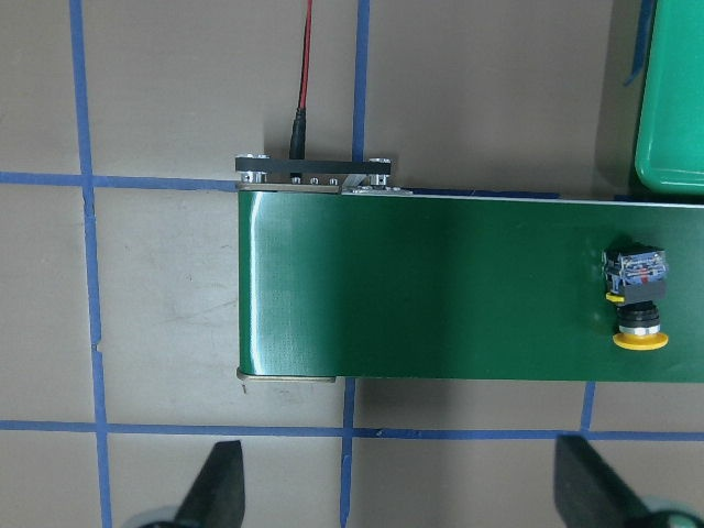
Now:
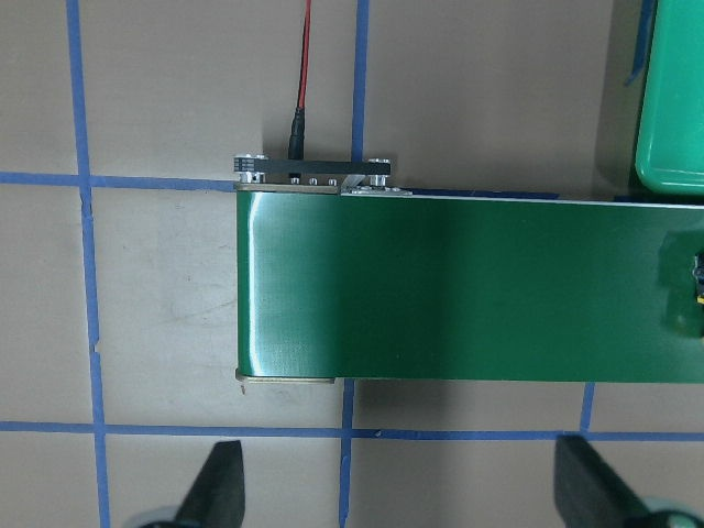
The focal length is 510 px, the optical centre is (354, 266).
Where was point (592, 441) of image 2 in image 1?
[592, 441]
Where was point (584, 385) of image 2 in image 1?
[585, 384]
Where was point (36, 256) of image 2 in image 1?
[39, 256]
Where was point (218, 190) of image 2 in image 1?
[219, 190]
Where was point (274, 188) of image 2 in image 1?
[275, 188]
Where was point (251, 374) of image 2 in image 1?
[252, 373]
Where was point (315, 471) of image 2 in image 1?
[316, 470]
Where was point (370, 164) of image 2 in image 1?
[370, 164]
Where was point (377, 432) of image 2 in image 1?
[378, 432]
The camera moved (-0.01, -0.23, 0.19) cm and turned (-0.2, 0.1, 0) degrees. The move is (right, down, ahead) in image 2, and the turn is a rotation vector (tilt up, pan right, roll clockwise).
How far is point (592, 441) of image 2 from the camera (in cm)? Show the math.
In image 1: (592, 441)
Lens distortion: small
With the camera's turn undone = (592, 441) rotated by (0.2, -0.1, 0) degrees = (591, 439)
Disparity in y = 439 - 441 = -2 px, too small to triangulate
Depth ≈ 52.5 cm
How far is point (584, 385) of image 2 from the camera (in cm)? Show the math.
In image 1: (585, 384)
Lens distortion: small
With the camera's turn undone = (585, 384) rotated by (0.2, -0.1, 0) degrees = (584, 382)
Disparity in y = 382 - 385 = -3 px, too small to triangulate
Depth ≈ 51.2 cm
